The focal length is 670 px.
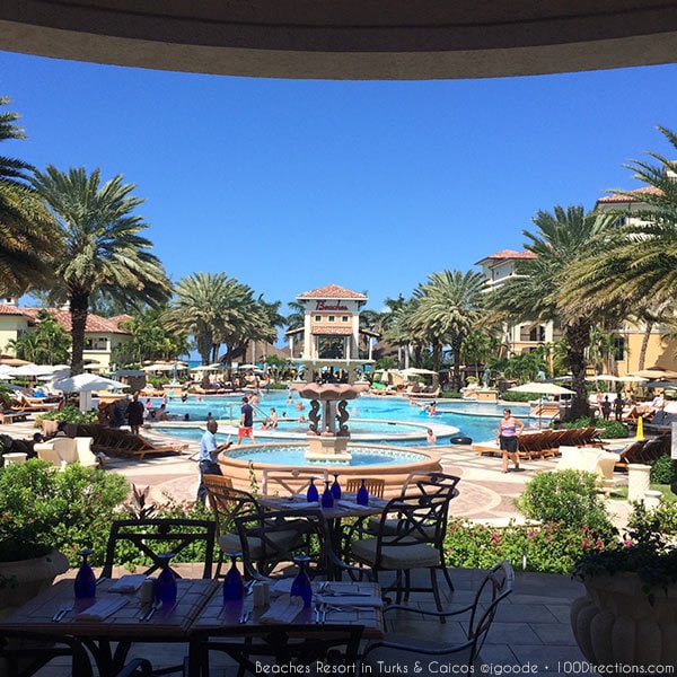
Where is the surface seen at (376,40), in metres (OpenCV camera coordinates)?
(0.24, -1.90, 4.25)

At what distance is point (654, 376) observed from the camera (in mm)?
32281

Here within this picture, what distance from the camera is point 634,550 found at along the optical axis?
4.02m

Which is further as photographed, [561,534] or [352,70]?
[561,534]

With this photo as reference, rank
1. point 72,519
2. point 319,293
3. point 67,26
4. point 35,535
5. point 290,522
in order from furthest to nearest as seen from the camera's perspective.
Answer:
point 319,293 → point 72,519 → point 290,522 → point 35,535 → point 67,26

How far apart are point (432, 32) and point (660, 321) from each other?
1294 inches

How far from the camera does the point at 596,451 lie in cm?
1510

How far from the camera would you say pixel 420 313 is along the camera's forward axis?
55562mm

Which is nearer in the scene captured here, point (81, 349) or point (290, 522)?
point (290, 522)

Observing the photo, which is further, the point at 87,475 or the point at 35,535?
the point at 87,475

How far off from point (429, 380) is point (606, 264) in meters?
45.8

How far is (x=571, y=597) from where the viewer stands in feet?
21.2

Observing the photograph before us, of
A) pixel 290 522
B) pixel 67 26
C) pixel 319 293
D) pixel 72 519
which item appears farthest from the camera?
pixel 319 293

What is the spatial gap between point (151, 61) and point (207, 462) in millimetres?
7554

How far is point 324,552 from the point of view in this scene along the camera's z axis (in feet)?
21.4

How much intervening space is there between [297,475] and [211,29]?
6347 mm

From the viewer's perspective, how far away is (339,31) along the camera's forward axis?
422 centimetres

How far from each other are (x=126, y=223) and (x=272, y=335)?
50888mm

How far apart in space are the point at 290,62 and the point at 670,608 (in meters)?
4.08

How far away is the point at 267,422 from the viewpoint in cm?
2825

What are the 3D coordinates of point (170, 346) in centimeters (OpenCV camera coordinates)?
(-1625, 82, 6475)

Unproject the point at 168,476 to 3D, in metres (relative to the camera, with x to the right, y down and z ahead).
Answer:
(-3.93, 3.20, 15.45)

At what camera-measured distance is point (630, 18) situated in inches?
158
